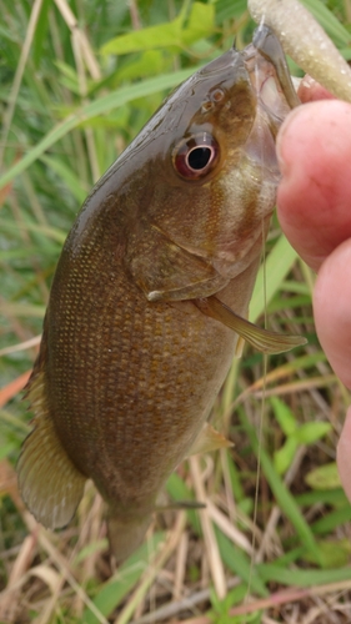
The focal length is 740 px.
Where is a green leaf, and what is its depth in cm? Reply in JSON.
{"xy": [282, 494], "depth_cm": 25.3}
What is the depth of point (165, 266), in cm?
16.9
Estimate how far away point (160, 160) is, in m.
0.16
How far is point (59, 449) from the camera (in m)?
0.20
